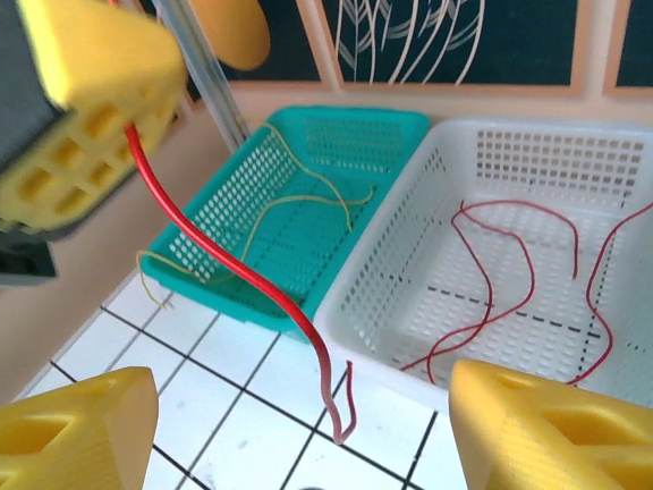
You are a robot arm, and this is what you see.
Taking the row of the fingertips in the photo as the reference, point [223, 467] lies below it.
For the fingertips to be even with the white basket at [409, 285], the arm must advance 36.1 cm.
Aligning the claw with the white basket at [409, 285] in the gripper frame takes 13.4 cm right and 22.1 cm down.
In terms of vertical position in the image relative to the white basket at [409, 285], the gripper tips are further down.
